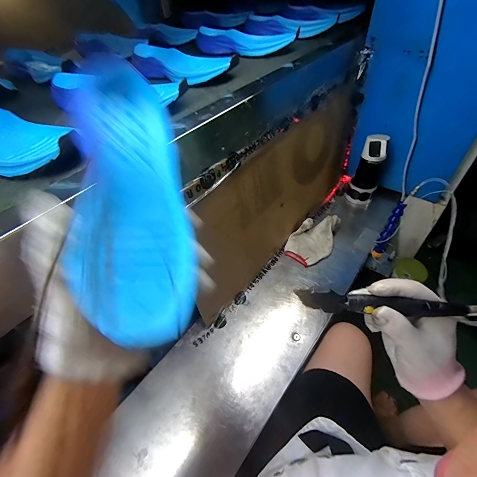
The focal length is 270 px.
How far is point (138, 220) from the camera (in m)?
0.220
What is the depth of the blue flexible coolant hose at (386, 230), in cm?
65.6
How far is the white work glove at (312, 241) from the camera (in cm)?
71.9
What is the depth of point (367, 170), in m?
0.748
